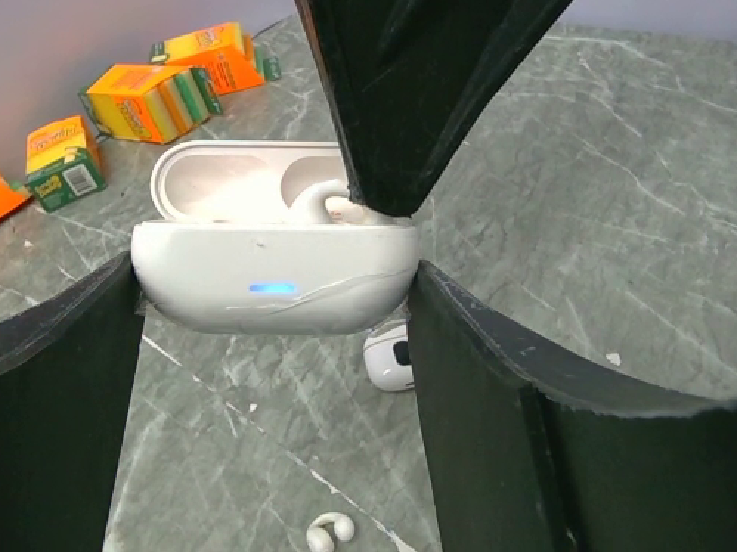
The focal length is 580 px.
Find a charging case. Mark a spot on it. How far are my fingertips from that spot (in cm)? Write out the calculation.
Where the fingertips would meet: at (280, 270), depth ≈ 14.9 cm
Charging case: at (225, 264), depth ≈ 12.7 cm
Ahead = object depth - fingertip depth = 12.7 - 14.9 = -2.2 cm
Right of the fingertips ≈ -1.1 cm
Down from the fingertips ≈ -0.4 cm
Total distance = √(ahead² + right² + down²) = √((-2.2)² + (-1.1)² + (-0.4)²) = 2.5 cm
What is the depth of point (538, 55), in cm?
66.4
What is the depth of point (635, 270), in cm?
41.8
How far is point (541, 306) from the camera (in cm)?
41.5
